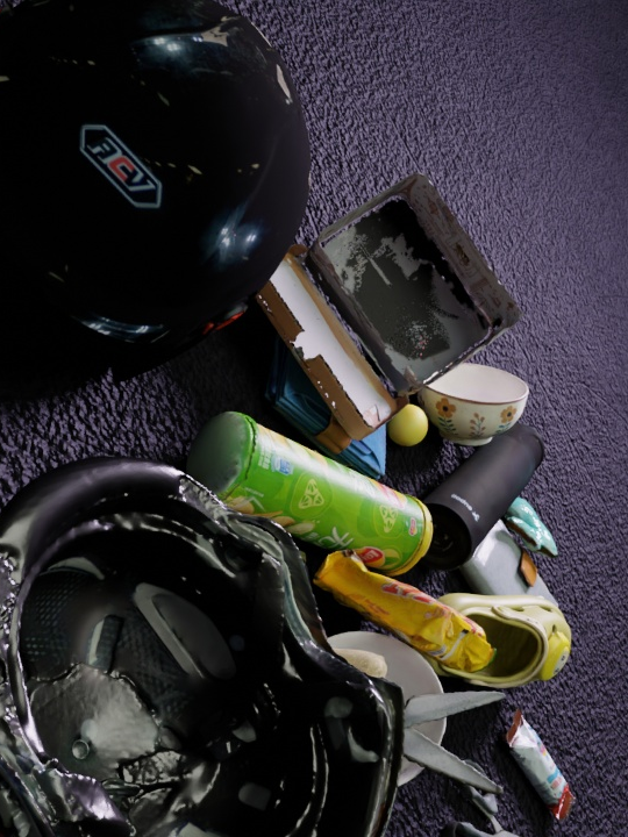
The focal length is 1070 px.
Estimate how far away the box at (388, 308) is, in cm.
97.1
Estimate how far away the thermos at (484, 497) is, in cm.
107.2
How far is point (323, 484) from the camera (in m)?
0.806
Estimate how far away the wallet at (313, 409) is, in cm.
94.4
